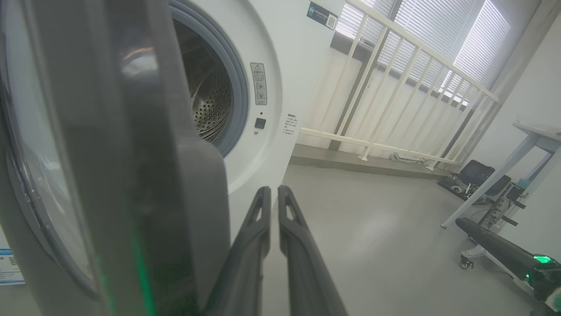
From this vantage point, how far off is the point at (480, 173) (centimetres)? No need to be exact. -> 211 cm
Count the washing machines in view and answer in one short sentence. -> There is one washing machine.
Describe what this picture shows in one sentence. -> A gripper's two dark fingers point into a room with a gray floor, beside a white front-loading washing machine with its door open, with a white railing and windows with blinds in the background.
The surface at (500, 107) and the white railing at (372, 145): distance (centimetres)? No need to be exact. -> 166 cm
